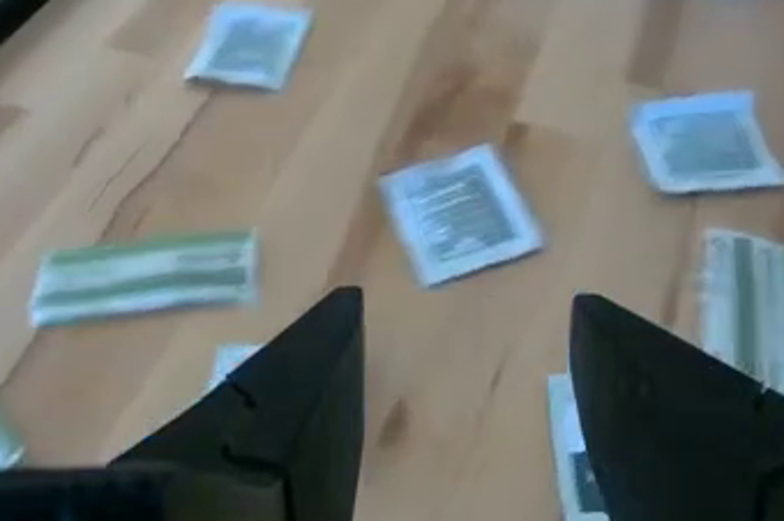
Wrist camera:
Nudging the green strip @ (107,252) sideways with fingers on its right side in the camera's view: toward the gripper or away from the gripper? -> away from the gripper
If the gripper shifted slightly right, as seen from its camera, would its distance to the green strip become smaller or larger? -> larger
